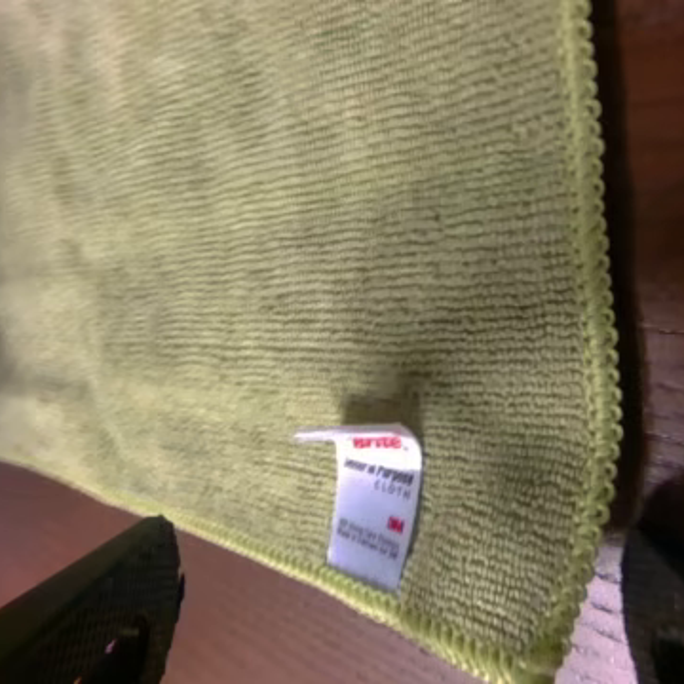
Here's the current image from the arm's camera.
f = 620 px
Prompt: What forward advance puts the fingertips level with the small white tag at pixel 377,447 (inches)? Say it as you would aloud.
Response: one inch

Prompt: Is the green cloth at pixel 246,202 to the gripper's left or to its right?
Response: left

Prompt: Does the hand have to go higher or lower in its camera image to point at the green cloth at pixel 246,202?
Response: up

